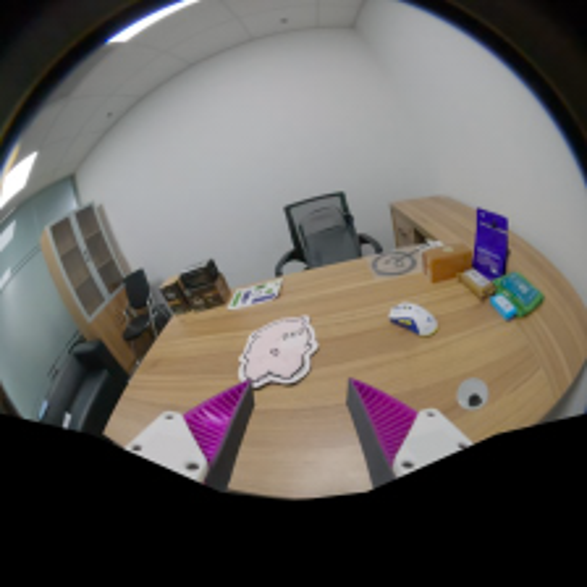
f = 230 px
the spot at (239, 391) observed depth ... 0.13 m
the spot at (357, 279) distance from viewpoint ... 0.71 m
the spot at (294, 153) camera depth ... 1.57 m
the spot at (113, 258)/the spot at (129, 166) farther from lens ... the spot at (113, 258)
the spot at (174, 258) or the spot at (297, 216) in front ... the spot at (297, 216)
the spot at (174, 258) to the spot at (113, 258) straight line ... 0.84 m
